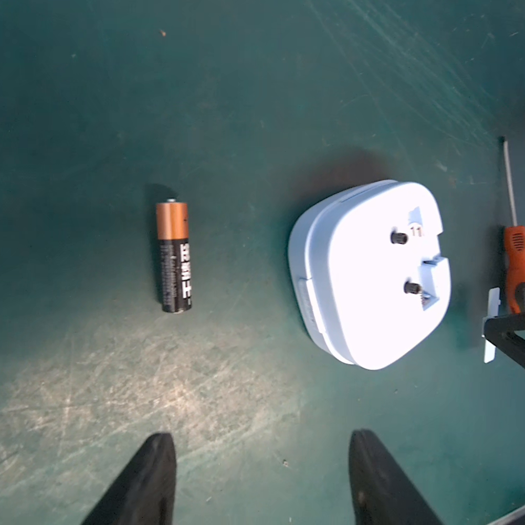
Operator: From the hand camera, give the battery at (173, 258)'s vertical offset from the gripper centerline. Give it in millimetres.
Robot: up by 5 millimetres
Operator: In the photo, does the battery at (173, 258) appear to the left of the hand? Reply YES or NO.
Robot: YES
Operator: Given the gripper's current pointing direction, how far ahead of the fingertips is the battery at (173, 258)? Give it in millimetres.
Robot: 79 millimetres
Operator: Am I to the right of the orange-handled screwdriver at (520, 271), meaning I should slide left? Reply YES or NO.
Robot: NO
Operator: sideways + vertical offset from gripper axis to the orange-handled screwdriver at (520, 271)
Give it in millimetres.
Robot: right by 216 millimetres, down by 72 millimetres
